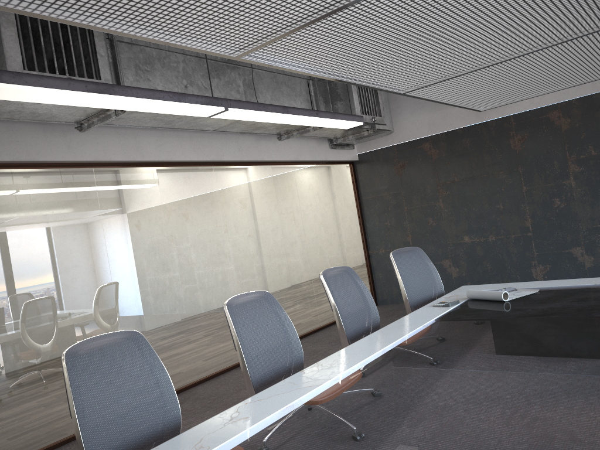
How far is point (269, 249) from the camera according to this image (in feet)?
22.4

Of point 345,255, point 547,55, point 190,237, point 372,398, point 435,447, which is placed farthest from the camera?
point 345,255

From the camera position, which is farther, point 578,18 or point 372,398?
point 578,18

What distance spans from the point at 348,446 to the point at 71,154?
397cm

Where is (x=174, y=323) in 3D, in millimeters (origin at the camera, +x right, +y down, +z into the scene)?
(-1326, 1040, 5506)

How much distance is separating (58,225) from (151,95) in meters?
1.98

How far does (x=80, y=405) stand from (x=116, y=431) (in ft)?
0.64

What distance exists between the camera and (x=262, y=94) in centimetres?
546

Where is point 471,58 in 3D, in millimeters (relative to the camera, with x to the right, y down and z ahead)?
(1005, -978, 3048)

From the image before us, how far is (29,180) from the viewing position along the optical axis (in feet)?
14.8

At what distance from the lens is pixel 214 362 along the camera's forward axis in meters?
5.85

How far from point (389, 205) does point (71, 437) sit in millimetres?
5606

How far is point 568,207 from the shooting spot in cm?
678

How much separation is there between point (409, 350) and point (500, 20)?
172 cm

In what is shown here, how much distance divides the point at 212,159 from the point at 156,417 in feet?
13.4

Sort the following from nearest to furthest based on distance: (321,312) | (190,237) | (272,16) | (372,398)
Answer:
(272,16) < (372,398) < (190,237) < (321,312)

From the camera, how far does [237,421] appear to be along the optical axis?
216cm

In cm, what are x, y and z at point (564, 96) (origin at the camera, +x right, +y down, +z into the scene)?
(340, -165, 668)

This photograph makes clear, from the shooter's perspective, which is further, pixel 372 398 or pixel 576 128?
pixel 576 128

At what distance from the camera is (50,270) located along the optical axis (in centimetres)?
455

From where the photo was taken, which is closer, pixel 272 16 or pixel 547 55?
pixel 272 16

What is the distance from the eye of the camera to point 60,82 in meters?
2.87

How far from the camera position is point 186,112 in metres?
3.72
